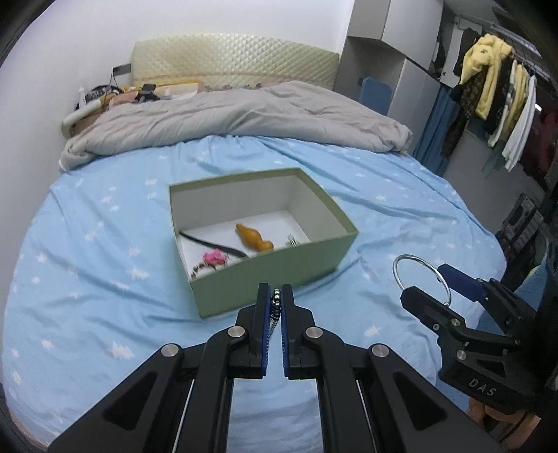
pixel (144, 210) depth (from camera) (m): 0.401
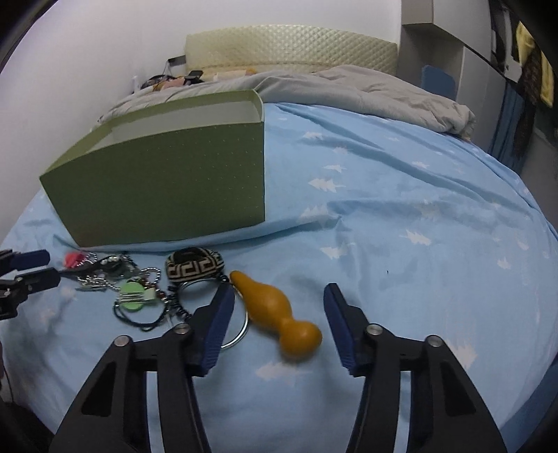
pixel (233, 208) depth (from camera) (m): 0.181
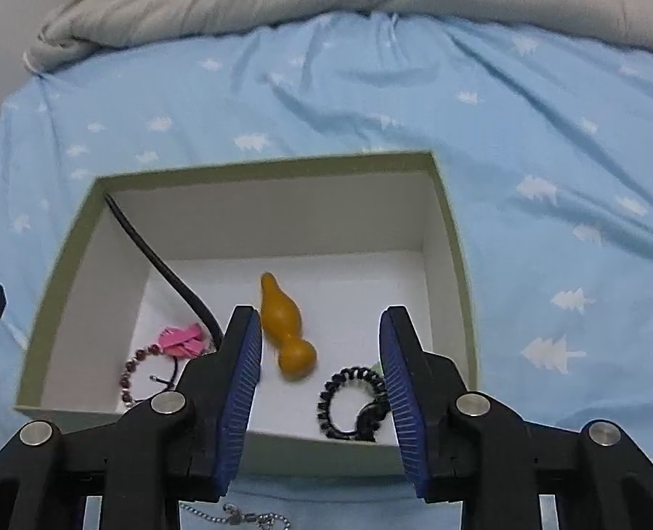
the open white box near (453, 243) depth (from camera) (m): 0.240
